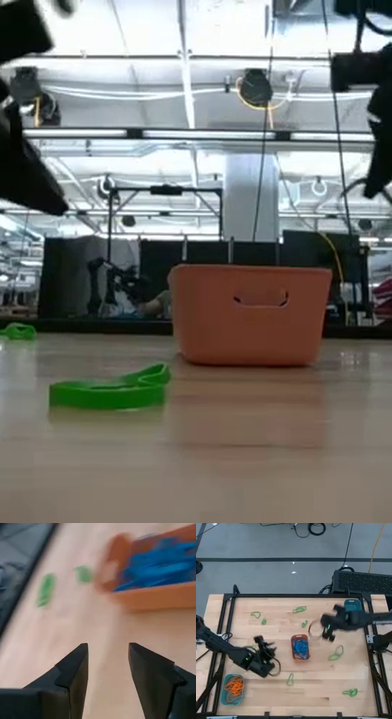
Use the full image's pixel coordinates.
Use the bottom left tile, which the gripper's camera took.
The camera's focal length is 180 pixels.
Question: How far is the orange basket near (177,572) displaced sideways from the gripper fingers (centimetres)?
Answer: right 8.4 centimetres

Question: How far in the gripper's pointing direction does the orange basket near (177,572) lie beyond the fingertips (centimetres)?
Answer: 10.5 centimetres

